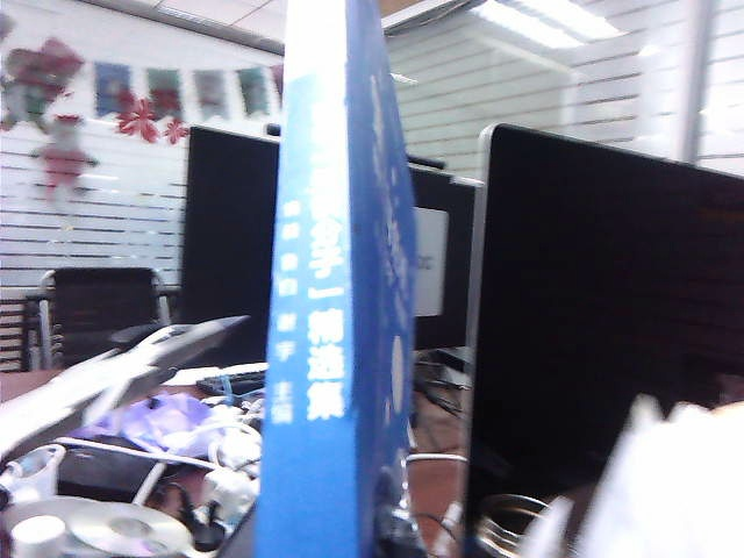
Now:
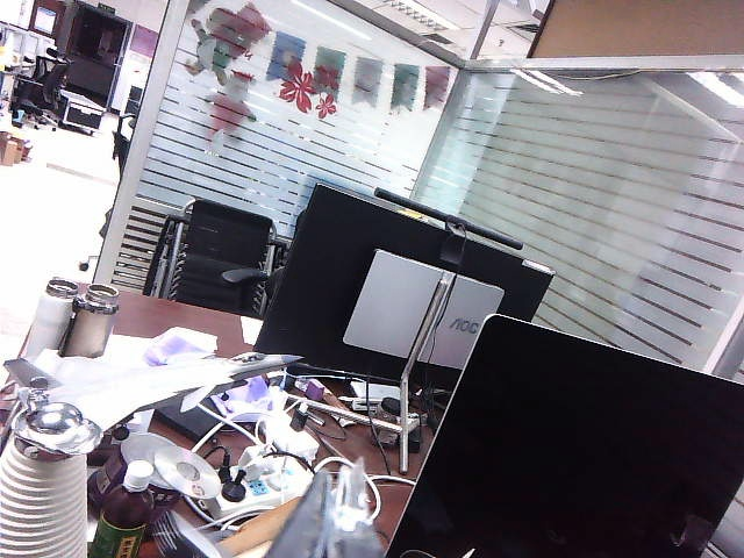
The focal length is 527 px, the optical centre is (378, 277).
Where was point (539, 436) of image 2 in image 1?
[585, 290]
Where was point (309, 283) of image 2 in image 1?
[221, 258]
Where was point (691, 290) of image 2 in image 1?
hidden
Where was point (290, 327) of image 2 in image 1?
hidden
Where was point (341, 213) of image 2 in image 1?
[233, 161]
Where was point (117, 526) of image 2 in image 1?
out of view
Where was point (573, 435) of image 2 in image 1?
[618, 280]
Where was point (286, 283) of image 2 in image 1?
[191, 266]
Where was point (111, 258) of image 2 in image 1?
out of view
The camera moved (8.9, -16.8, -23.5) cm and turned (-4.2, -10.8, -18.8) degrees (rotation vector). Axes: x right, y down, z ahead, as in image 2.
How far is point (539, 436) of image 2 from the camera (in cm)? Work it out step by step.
Same point in image 1: (585, 290)
Lens distortion: small
With the camera's turn undone = (585, 290) rotated by (4.2, 10.8, 18.8) degrees = (697, 341)
Disparity in x = 697 - 539 = 158 px
Pixels from centre = 697 - 378 = 319 px
Depth = (focal length · move right - pixels from centre · move ahead) / disparity = (527 · 8.9 - 319 · (-23.5)) / 158 = (4690.3 - (-7496.5)) / 158 = 12186.8 / 158 = 77.1 cm
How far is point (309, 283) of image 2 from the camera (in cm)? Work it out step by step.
Same point in image 1: (221, 258)
Lens distortion: small
With the camera's turn undone = (221, 258) rotated by (4.2, 10.8, 18.8) degrees = (342, 189)
Disparity in y = 189 - 283 = -94 px
Pixels from centre = 189 - 277 = -88 px
Depth = (focal length · move down - pixels from centre · move ahead) / disparity = (527 · (-16.8) - (-88) · (-23.5)) / (-94) = (-8853.6 - 2068) / (-94) = -10921.6 / (-94) = 116.2 cm
